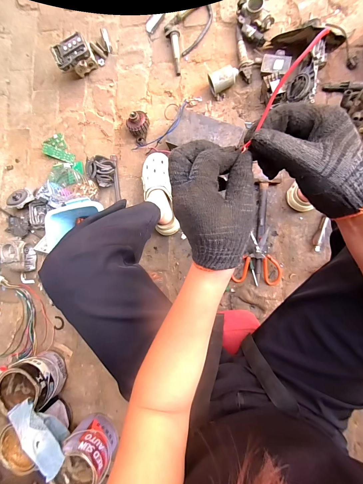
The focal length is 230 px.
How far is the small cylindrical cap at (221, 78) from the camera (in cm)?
75.4
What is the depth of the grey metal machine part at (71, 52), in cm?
81.1
